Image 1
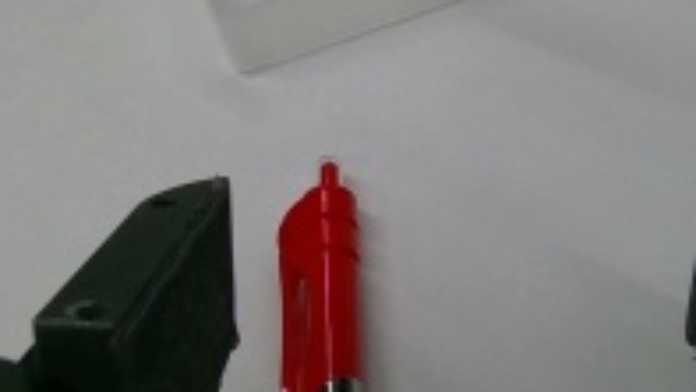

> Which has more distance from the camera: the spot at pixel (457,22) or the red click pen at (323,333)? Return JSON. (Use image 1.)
{"result": "spot at pixel (457,22)"}
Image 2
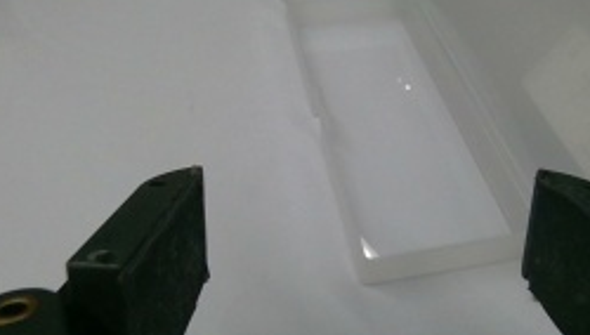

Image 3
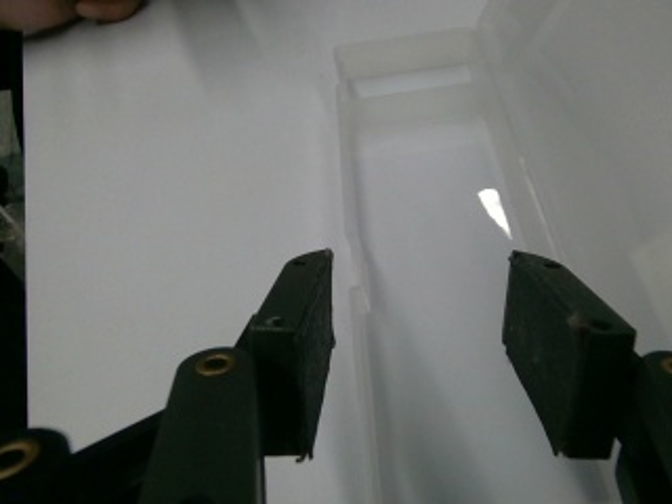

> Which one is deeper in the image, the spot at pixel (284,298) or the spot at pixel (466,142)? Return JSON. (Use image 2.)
{"result": "spot at pixel (466,142)"}
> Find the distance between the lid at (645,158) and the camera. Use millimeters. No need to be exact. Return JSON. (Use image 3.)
{"result_mm": 186}
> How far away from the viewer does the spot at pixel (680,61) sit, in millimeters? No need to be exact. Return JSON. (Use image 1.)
{"result_mm": 181}
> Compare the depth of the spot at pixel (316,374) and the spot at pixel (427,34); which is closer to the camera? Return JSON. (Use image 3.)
{"result": "spot at pixel (316,374)"}
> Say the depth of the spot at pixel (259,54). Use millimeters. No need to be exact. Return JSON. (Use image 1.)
{"result_mm": 197}
